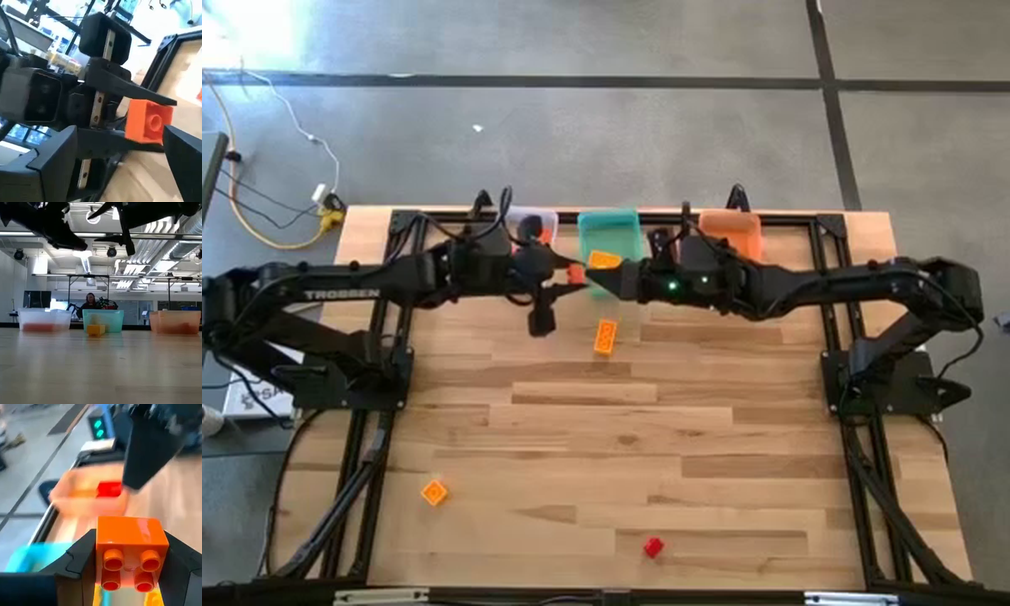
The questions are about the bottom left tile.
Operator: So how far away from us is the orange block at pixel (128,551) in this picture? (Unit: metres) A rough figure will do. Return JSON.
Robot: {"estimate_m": 0.08}
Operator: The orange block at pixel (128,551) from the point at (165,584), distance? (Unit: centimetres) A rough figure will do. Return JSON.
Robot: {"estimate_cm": 2}
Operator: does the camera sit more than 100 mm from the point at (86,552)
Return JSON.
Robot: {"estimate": false}
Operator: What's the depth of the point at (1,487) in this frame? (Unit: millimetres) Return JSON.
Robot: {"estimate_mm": 2702}
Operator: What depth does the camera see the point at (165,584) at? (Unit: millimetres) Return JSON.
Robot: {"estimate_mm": 78}
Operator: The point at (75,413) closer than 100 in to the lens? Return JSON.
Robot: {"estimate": false}
